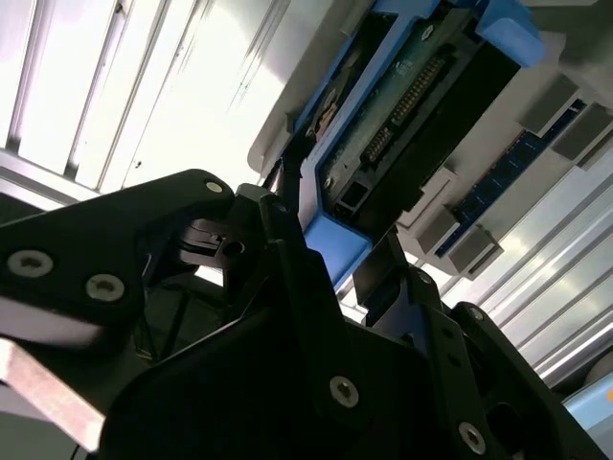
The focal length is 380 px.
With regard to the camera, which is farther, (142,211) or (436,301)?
(436,301)

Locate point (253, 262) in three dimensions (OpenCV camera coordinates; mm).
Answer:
(-15, 10, 109)

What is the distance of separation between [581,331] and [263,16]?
0.41 meters

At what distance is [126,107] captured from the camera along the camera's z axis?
258 millimetres

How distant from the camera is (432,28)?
11.2 centimetres

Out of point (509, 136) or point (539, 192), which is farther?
point (539, 192)

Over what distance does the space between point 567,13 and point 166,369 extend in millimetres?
164

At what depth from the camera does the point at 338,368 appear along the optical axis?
0.220 ft

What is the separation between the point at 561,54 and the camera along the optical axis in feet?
0.41

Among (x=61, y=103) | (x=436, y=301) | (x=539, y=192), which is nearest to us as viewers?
(x=436, y=301)

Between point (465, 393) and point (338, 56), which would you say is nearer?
point (465, 393)

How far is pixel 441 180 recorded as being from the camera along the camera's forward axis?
27.3 centimetres

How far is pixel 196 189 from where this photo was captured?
0.10 m

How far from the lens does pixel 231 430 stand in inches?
2.30

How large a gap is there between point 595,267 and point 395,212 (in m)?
0.33

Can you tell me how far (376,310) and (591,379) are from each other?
1.325 feet

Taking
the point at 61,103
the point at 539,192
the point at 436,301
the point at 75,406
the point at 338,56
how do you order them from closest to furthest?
the point at 75,406 → the point at 436,301 → the point at 338,56 → the point at 61,103 → the point at 539,192

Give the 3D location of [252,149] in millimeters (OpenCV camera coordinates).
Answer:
(-37, -56, 271)

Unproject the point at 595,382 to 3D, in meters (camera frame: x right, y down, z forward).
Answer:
(0.287, 0.153, 0.371)

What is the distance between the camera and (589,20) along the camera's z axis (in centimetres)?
11.8

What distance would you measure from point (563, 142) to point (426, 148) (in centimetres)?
21.9

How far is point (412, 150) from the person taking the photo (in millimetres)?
109

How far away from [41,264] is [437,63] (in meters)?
0.10
